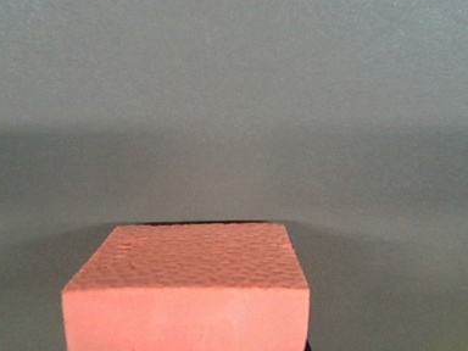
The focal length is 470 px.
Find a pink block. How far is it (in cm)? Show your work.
Location: (188, 315)
Opposite edges: (66, 335), (306, 335)
Size in pixels = 306 − 66 = 240 px
Real size ≈ 5.6 cm
Depth = focal length × real size / size in pixels = 470 × 5.6 / 240 = 11.0 cm
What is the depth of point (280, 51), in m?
0.16
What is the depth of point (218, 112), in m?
0.17
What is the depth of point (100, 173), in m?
0.17
